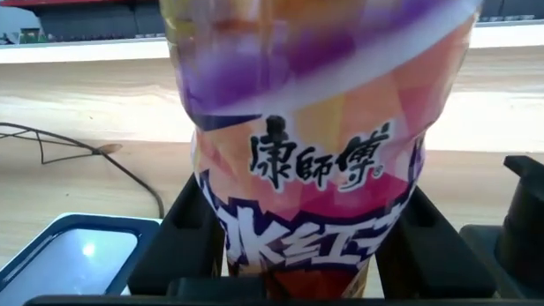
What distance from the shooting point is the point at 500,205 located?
0.295 meters

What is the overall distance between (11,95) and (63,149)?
0.145m

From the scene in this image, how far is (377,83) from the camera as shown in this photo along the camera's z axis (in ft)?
0.169

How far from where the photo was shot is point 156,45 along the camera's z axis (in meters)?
0.328

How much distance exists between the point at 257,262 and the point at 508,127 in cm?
42.4

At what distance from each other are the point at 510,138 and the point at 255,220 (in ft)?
1.434

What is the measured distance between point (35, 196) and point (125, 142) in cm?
16.7

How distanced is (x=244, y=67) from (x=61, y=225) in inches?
8.70

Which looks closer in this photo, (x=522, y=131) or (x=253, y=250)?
(x=253, y=250)

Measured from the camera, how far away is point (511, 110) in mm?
353

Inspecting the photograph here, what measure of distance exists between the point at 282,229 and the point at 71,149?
0.558m

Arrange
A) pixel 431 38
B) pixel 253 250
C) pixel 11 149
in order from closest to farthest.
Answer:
pixel 431 38
pixel 253 250
pixel 11 149

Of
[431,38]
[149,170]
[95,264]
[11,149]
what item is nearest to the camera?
[431,38]

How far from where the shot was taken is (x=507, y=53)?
32.2cm

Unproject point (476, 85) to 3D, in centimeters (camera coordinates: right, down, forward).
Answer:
(25.0, -8.3, 34.7)

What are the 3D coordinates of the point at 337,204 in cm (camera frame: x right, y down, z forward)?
(1.5, 1.1, 6.4)

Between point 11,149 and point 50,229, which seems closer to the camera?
point 50,229

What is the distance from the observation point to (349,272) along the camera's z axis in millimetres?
78

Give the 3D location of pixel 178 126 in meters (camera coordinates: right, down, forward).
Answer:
(-0.156, -0.044, 0.481)

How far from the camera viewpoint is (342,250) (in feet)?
0.237

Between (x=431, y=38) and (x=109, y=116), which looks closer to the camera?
(x=431, y=38)

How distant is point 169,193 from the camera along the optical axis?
1.170ft

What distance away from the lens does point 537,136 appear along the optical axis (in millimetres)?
361
